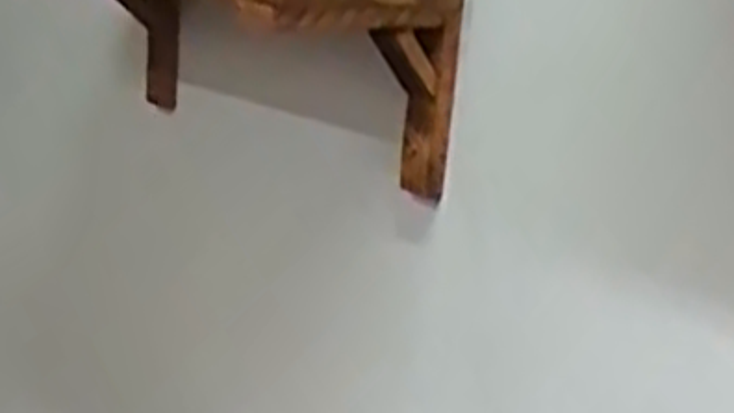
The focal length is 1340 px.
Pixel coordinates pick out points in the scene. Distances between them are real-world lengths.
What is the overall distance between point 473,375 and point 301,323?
11.65 inches

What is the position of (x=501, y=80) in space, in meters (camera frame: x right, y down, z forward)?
(0.132, -0.124, 1.337)

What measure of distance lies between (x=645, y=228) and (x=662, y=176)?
50 millimetres

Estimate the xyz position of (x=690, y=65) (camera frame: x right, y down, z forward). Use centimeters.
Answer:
(26.5, -11.6, 112.2)

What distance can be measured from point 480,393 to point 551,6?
1.433 ft

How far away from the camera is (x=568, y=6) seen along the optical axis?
51.84 inches

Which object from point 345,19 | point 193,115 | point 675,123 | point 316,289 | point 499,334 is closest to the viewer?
point 675,123

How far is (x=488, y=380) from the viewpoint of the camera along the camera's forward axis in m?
1.462

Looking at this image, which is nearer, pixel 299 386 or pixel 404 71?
pixel 404 71

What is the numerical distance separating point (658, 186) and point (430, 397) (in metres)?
0.460

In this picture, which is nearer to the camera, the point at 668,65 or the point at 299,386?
the point at 668,65

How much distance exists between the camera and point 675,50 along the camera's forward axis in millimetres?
1157

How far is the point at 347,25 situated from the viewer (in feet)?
4.177

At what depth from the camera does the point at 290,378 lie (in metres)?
1.704

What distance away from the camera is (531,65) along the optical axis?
1.329 m

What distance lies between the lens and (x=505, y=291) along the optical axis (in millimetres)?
1409

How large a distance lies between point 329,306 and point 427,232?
1.036ft

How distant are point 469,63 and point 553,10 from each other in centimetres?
9.6

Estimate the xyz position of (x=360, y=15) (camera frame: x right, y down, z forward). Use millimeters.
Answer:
(-6, -180, 1275)

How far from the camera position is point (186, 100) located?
1904 mm

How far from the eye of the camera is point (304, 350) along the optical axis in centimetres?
168.7

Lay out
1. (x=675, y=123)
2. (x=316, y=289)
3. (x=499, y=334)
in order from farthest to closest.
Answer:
(x=316, y=289) > (x=499, y=334) > (x=675, y=123)

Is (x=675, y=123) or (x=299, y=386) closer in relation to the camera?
(x=675, y=123)
